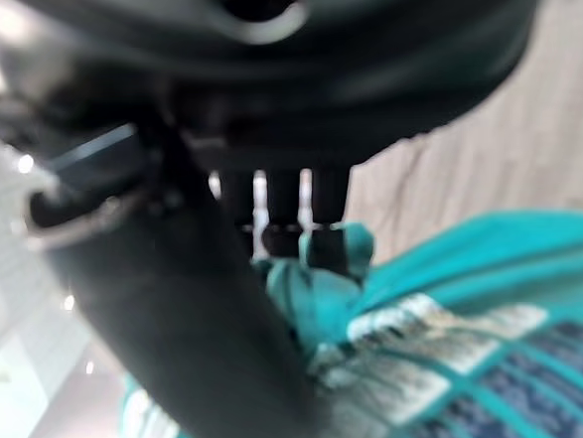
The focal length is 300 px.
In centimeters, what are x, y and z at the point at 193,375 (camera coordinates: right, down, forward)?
(-2.0, 3.2, 5.9)

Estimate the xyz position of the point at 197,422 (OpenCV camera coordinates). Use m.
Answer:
(-0.020, 0.044, 0.061)

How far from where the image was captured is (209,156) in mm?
74

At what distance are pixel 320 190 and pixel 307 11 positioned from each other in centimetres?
7.3

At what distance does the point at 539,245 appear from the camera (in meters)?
0.127

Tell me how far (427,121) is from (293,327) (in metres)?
0.065

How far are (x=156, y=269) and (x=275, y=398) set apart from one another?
0.130 feet

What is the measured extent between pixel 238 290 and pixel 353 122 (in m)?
0.044

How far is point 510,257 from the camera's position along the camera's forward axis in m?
0.125

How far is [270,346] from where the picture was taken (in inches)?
2.52

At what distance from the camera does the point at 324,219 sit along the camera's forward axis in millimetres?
126

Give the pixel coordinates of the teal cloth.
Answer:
(440, 322)

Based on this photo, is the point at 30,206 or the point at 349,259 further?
the point at 349,259

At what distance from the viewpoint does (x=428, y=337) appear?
9.3 centimetres

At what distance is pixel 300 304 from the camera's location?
9.2cm

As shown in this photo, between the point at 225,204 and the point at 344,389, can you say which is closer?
the point at 344,389

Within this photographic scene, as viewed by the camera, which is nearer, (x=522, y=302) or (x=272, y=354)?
(x=272, y=354)

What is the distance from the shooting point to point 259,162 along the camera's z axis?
7.9cm
